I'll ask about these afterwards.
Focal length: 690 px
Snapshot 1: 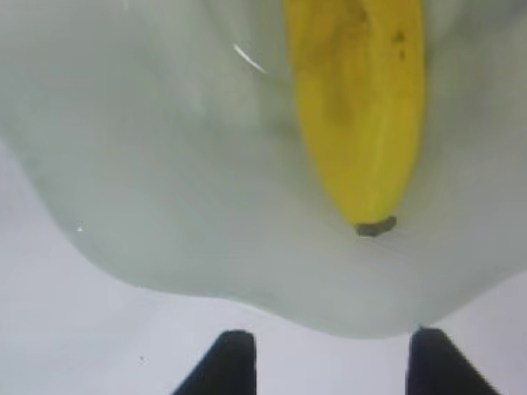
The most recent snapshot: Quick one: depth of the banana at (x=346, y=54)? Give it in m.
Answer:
about 0.185 m
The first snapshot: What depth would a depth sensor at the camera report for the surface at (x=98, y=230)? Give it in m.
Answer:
about 0.240 m
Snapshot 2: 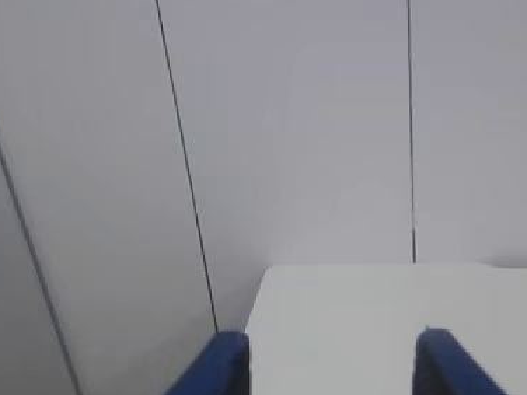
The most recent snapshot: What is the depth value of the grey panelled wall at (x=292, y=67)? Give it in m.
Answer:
about 1.153 m
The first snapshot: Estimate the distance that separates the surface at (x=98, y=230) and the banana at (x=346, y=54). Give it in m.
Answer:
about 0.108 m
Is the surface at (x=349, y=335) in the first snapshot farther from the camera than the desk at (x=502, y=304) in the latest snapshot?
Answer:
no
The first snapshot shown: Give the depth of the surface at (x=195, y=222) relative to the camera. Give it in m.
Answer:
about 0.236 m
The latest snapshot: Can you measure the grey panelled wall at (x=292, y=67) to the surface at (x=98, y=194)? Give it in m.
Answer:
about 0.453 m
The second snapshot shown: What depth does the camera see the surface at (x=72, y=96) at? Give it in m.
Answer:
about 1.248 m
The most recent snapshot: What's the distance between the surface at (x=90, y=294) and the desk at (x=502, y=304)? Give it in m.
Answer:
about 0.820 m
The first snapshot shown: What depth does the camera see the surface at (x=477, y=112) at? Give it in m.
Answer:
about 0.221 m
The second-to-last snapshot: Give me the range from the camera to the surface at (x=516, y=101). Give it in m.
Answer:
about 0.219 m
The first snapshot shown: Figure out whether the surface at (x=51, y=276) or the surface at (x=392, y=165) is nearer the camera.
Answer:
the surface at (x=392, y=165)
